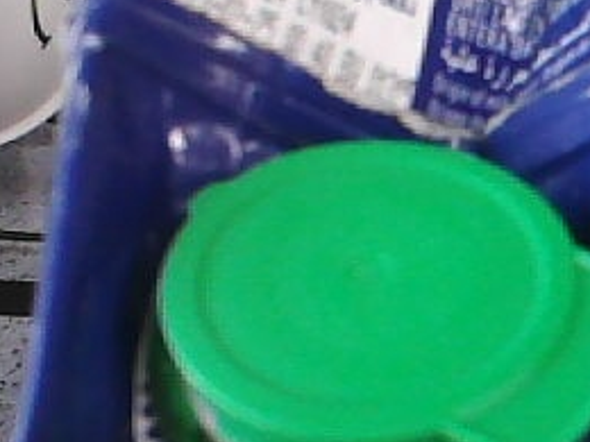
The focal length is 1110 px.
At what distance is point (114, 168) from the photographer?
83 millimetres

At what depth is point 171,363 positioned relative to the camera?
8.3 centimetres

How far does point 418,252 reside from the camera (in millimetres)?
80

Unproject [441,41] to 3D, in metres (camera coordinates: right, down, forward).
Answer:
(0.012, -0.015, 0.093)

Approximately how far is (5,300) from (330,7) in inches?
11.90

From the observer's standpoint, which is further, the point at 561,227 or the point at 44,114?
the point at 44,114

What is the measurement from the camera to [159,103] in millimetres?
87

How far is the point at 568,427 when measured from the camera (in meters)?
0.072

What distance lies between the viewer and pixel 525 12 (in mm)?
94

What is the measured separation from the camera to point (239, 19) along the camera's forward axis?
0.297 ft

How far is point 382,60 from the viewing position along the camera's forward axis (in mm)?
93

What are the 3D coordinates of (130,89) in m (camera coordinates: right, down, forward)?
(-0.012, -0.010, 0.085)

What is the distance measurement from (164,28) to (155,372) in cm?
2.6

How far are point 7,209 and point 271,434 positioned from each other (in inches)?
14.06

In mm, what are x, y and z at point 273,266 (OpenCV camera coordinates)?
(-2, 3, 80)

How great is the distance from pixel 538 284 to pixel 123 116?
0.033 m

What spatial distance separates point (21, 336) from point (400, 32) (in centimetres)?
29.6

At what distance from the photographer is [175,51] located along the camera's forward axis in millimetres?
87

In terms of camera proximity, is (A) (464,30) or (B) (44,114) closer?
(A) (464,30)

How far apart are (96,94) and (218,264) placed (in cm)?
1.6

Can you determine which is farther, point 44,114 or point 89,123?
point 44,114
